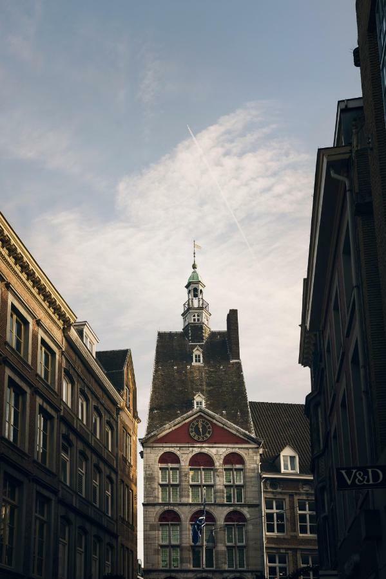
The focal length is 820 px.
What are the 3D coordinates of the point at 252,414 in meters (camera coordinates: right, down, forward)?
(5.36, 11.22, 73.75)

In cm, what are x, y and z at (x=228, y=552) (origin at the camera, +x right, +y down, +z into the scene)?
(275, 2046, 6391)

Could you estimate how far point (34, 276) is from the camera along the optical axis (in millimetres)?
32281

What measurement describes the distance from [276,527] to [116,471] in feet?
69.6

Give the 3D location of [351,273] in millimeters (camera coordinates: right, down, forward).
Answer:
(4388, -437, 22812)

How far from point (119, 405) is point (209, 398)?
2284 cm

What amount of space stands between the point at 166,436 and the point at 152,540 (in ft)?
27.4

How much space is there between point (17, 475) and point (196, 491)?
38.4 m

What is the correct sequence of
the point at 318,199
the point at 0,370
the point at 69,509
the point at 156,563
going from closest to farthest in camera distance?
1. the point at 318,199
2. the point at 0,370
3. the point at 69,509
4. the point at 156,563

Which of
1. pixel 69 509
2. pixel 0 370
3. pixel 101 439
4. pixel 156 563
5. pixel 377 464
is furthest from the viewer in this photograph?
pixel 156 563

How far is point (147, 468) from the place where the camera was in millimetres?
66500

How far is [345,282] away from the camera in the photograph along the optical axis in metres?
23.0

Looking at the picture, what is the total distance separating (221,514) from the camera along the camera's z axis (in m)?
64.9

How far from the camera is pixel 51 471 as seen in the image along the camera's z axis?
33.5 metres

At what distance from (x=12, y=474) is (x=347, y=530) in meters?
11.8

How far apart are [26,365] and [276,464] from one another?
39.6 meters

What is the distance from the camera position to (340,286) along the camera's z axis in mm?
24109

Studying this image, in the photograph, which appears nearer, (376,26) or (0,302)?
(376,26)

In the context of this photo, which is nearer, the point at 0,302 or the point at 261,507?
the point at 0,302

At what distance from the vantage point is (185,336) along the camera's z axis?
77375 millimetres

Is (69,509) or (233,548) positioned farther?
(233,548)

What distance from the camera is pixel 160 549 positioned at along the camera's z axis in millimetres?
63906

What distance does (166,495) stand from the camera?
65.6 metres
